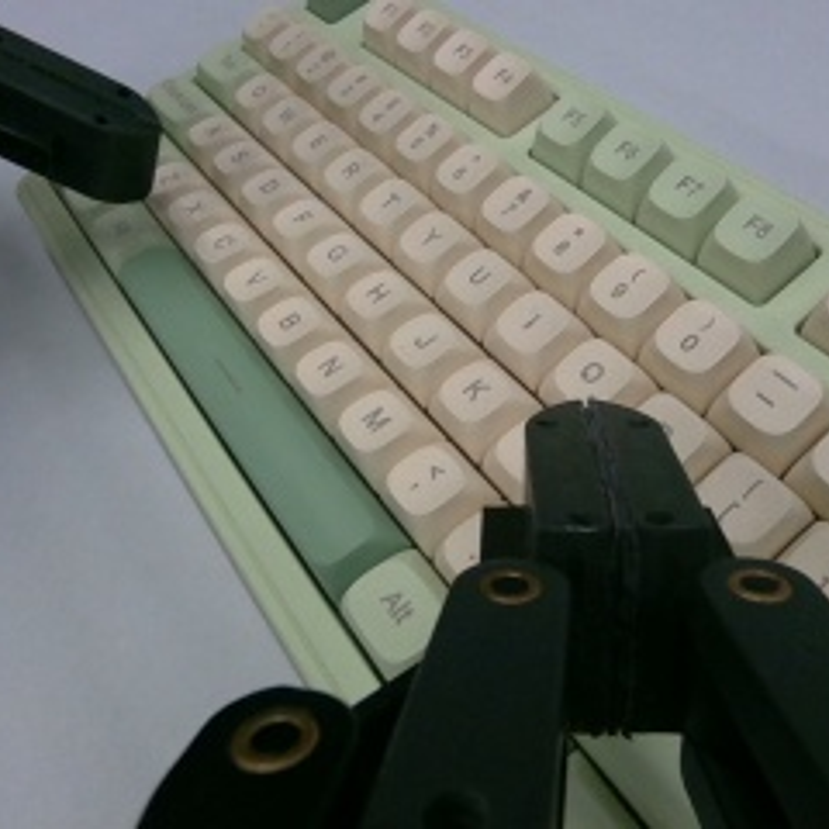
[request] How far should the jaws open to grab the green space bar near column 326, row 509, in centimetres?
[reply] Something like 1.7 cm.
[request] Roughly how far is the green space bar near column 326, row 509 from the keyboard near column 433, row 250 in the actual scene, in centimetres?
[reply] Around 6.6 cm.
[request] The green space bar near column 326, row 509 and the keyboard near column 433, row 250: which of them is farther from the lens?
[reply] My answer is the keyboard.
